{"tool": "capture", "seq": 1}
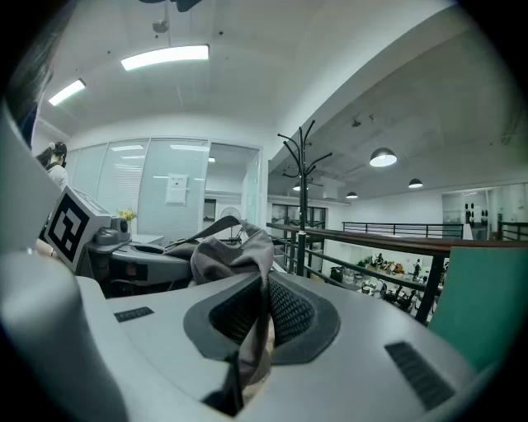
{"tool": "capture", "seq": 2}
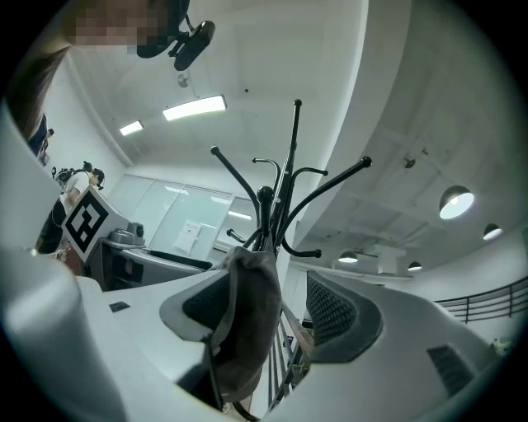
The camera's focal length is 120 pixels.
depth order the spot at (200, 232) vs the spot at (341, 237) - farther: The spot at (341, 237).
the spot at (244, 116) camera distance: 1.89 m.
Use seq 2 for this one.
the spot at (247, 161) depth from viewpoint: 2.40 m.
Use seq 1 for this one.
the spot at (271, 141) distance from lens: 2.20 m.
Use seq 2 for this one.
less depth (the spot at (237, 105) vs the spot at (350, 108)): The spot at (350, 108).
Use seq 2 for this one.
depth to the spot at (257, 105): 1.68 m.
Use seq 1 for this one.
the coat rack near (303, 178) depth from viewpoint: 0.77 m.
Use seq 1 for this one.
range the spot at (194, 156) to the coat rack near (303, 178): 1.91 m.
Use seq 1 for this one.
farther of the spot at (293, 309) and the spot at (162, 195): The spot at (162, 195).
